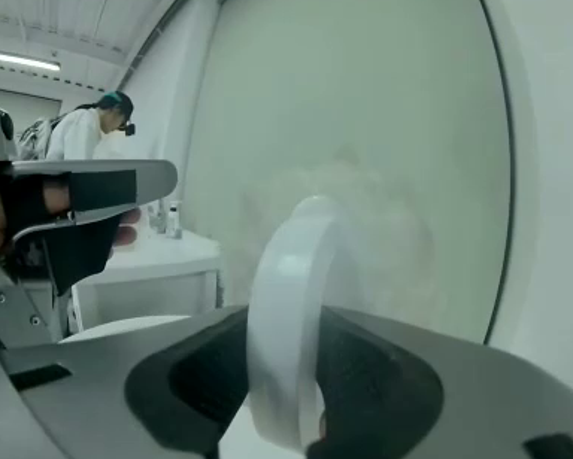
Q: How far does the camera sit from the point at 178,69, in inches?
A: Somewhere near 44.4 in.
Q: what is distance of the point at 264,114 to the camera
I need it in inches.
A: Somewhere near 34.1 in.
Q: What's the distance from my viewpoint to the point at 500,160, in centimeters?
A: Around 39.5 cm.
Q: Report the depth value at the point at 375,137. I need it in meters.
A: About 0.593 m from the camera.
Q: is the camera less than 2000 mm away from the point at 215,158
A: Yes.
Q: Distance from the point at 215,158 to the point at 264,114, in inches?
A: About 15.0 in apart.
